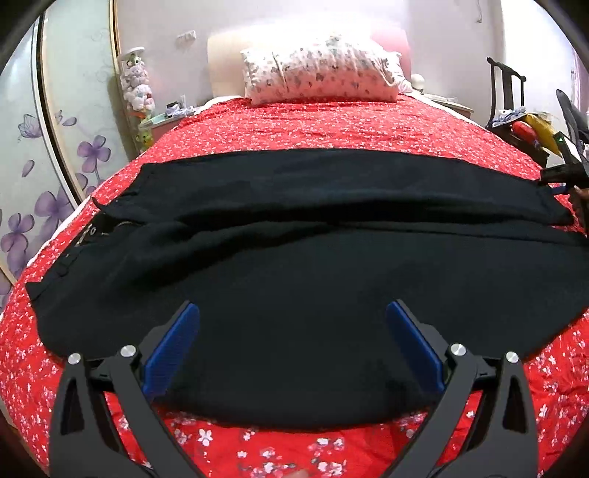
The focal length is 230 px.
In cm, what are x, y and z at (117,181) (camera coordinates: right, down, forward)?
(-45.7, -15.5, 43.9)

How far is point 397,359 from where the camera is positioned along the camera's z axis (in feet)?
0.368

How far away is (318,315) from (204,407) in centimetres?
9.5

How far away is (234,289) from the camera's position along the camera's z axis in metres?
0.169

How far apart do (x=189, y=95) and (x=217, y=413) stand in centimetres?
201.9

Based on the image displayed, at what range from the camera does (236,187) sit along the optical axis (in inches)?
9.93

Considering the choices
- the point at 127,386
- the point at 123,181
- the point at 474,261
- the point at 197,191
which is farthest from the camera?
the point at 123,181

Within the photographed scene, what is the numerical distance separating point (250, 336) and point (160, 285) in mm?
101

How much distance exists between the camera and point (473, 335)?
11.2 cm

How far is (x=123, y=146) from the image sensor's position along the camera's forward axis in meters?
1.439

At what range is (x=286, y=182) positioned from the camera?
0.882ft

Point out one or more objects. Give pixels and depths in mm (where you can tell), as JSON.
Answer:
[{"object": "pillow", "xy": [320, 77], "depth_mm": 790}, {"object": "black pants", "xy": [295, 279], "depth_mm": 173}, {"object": "wardrobe", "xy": [48, 147]}, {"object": "chair", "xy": [508, 86]}, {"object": "bed", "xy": [331, 125], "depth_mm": 556}]

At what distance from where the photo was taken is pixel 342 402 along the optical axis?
0.300 ft

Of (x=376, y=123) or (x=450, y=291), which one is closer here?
(x=450, y=291)

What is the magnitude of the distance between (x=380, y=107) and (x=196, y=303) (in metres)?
0.947

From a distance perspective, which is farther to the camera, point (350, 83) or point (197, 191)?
point (350, 83)

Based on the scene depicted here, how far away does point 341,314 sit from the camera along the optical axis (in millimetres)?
146

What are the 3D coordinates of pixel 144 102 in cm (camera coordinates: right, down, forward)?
(-121.8, -112.8, 128.5)
